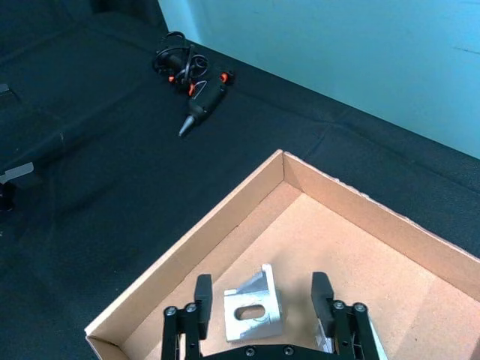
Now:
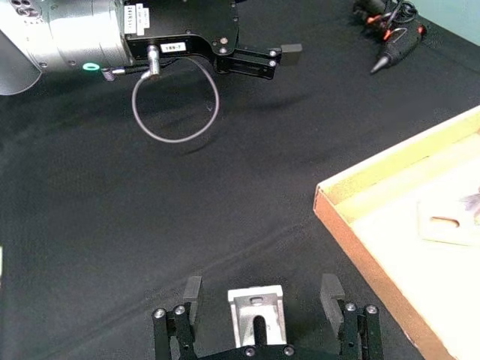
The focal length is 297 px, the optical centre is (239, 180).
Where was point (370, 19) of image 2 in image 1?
[170, 78]
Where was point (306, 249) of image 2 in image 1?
out of view
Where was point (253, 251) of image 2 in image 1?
out of view
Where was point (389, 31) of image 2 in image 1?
[192, 86]
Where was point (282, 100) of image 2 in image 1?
[87, 196]
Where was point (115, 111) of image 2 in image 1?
out of view
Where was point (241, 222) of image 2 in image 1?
out of view
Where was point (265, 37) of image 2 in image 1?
[77, 117]
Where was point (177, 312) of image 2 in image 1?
on the gripper
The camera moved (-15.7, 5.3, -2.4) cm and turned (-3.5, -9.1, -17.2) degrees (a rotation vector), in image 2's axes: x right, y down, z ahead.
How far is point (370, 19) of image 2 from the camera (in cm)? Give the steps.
Same point in image 1: (170, 78)
Lens distortion: small
Without the rotation = (170, 78) rotated by (3.5, 9.1, 17.2) degrees = (253, 50)
Parallax in x = 253 − 370 = -117 px
Pixels from centre = 253 − 239 = 14 px
Depth = (focal length × move right − pixels from centre × move ahead) / parallax = (297 × (-15.7) − 14 × (-2.4)) / (-117) = (-4662.9 − (-33.6)) / (-117) = -4629.3 / (-117) = 39.6 cm
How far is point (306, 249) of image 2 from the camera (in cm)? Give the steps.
Same point in image 1: out of view, so can't triangulate
Depth ≈ 24.7 cm
